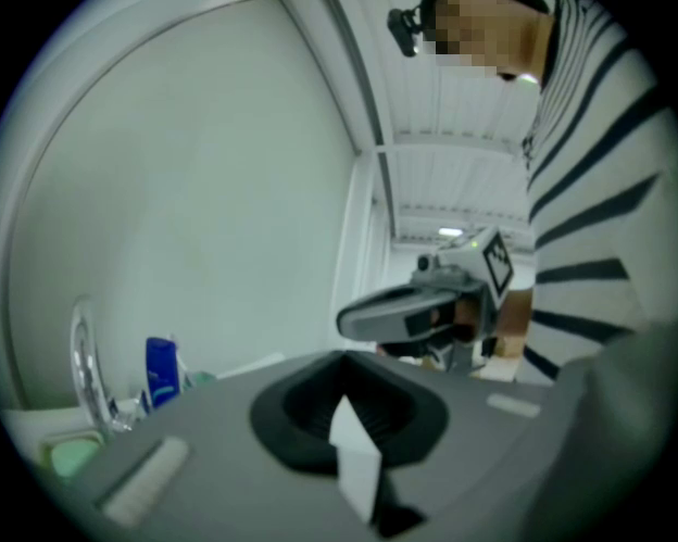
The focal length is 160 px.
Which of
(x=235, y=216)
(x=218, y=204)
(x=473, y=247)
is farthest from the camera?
(x=235, y=216)

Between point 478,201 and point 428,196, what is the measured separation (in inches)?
33.02

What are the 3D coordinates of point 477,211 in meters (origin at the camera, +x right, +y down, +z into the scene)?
(2.404, -1.036, 2.233)

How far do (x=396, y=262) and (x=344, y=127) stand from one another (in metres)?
3.096

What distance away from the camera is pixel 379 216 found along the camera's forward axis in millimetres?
2304

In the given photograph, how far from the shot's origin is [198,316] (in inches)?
14.87

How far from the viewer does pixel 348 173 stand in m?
1.342

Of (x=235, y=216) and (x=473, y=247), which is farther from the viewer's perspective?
(x=235, y=216)

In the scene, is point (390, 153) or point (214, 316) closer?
point (214, 316)

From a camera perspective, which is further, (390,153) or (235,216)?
(390,153)

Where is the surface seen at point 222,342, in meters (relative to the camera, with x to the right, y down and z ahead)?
(-0.386, 0.238, 0.450)

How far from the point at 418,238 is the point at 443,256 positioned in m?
4.011

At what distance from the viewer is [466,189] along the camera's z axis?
1.865 m

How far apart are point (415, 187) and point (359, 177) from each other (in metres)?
1.269

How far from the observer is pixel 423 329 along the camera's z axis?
12.4 centimetres

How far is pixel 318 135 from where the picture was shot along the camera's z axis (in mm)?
834

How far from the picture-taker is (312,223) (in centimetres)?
91.9

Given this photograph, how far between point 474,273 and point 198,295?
1.919 feet

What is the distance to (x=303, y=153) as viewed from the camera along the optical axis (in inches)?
29.10

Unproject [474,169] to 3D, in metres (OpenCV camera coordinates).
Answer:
(1.689, -1.263, 1.488)

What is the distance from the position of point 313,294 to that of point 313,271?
0.153 meters

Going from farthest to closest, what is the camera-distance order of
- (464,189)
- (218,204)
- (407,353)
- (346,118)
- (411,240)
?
(411,240)
(464,189)
(346,118)
(218,204)
(407,353)

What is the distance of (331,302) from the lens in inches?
50.97
